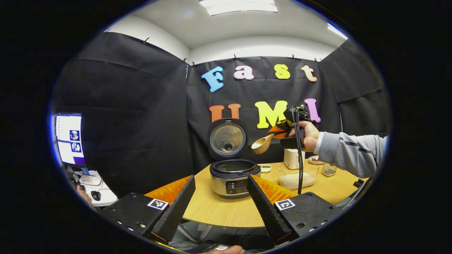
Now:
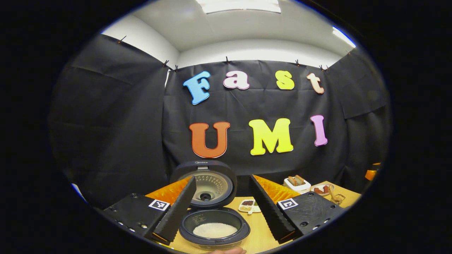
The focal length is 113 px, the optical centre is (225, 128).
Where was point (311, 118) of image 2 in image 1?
[305, 100]
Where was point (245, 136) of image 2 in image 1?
[252, 114]
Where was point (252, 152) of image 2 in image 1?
[258, 126]
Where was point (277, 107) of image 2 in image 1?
[277, 92]
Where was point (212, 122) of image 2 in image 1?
[226, 104]
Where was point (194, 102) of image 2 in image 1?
[211, 90]
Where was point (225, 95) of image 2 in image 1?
[236, 84]
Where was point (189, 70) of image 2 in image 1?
[205, 65]
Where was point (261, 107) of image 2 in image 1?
[264, 92]
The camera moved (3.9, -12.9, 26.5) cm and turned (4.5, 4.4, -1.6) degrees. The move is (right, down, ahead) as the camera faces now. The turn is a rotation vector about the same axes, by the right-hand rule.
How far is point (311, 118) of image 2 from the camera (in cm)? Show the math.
Same point in image 1: (305, 100)
Lens distortion: too large to triangulate
Depth by eye: about 71.8 cm
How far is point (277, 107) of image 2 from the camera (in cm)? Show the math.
Same point in image 1: (277, 92)
Lens distortion: too large to triangulate
Depth by eye: about 81.1 cm
